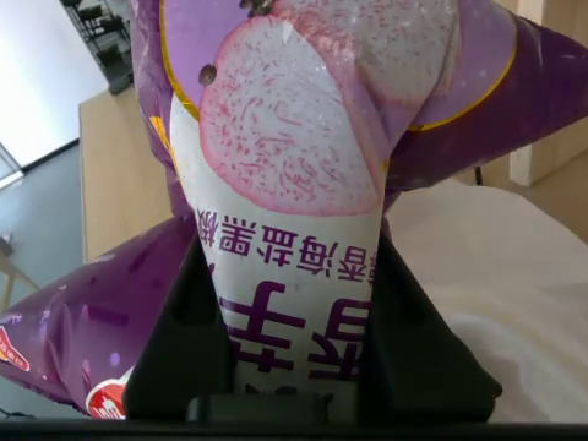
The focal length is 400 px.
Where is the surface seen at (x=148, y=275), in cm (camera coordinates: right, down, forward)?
(-3.7, 1.4, 10.0)

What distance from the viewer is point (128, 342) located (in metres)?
0.090

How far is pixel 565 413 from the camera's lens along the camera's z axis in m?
0.185

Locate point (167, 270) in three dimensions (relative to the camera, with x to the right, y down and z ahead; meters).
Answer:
(-0.033, 0.013, 0.102)

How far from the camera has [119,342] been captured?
3.54 inches

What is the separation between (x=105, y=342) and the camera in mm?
90

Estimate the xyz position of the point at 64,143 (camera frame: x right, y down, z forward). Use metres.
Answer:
(-1.822, -0.608, 3.015)

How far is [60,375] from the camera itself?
0.306 feet

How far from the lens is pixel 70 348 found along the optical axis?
0.300 feet

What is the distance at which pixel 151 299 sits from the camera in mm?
96

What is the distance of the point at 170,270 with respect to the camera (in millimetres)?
102

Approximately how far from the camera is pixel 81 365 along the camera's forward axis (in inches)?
3.56
